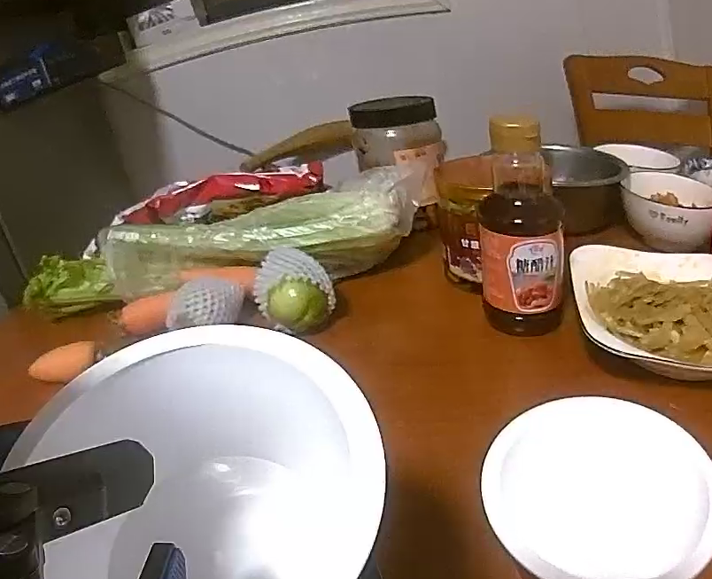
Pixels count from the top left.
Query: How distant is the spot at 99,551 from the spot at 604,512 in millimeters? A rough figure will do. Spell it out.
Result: two hundred millimetres
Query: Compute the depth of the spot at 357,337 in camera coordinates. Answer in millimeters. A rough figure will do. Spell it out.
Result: four hundred nineteen millimetres
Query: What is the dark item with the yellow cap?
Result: It is a bottle of dark sauce with an orange label.
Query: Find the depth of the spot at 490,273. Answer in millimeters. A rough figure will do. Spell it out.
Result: three hundred eighty-four millimetres
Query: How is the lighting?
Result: Dim background, with overexposed white dishes
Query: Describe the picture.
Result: A wooden dining table holds vegetables, a sauce bottle, jars, bowls of food, a white plate and a large white basin, with part of a gripper at the lower left.
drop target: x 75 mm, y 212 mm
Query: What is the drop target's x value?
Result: The drop target's x value is 75 mm.
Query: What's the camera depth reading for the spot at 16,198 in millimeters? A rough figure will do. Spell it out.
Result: nine hundred forty-six millimetres
